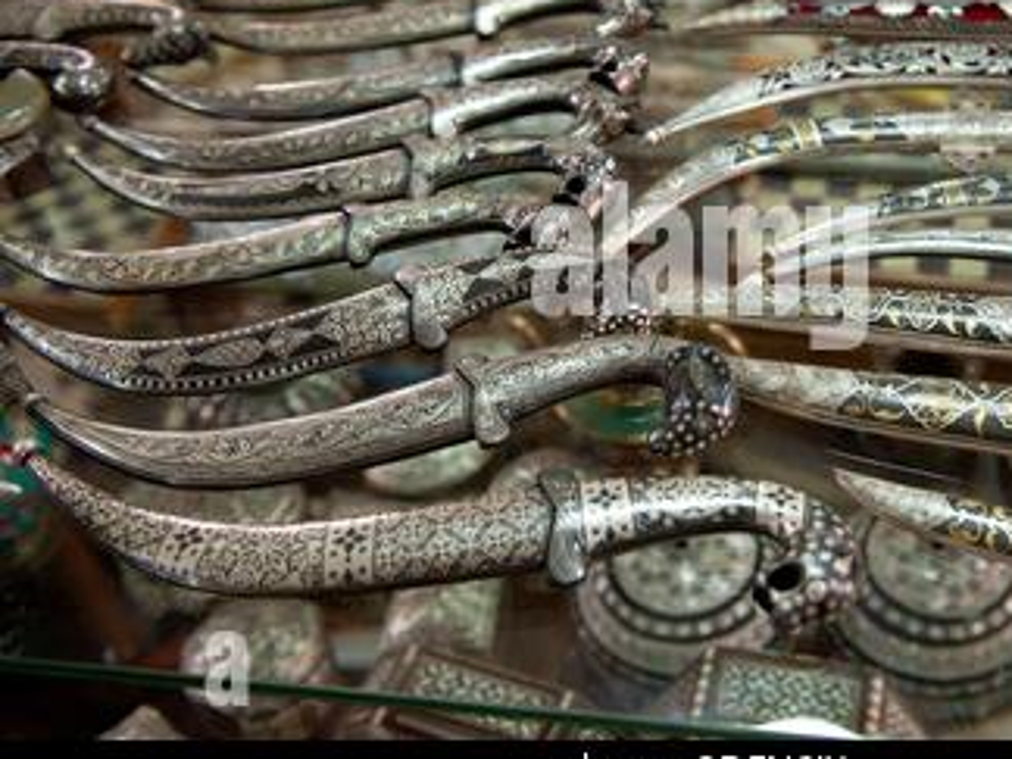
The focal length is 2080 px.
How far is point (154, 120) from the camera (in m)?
0.97
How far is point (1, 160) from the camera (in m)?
0.92
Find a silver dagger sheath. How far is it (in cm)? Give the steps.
Position in the image: (485, 538)
Opposite edges: (48, 488), (854, 545)
Apparent size = √((854 − 48)² + (545 − 488)²) = 808 px
True size ≈ 30.0 cm
Distance from the camera = focal length × true size / apparent size = 2080 × 30.0 / 808 = 77.2 cm
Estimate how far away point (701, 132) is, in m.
0.94
